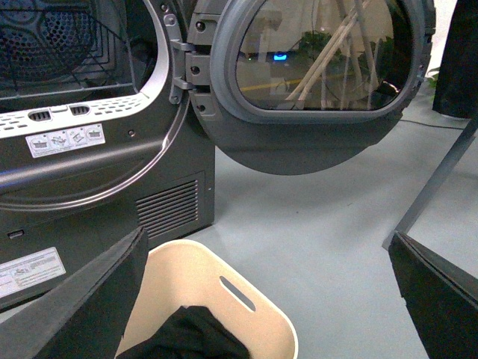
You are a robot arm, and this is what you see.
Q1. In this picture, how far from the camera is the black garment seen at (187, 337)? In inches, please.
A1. 19.5

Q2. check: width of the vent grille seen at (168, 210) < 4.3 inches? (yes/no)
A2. No.

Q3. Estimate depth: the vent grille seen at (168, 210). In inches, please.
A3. 29.0

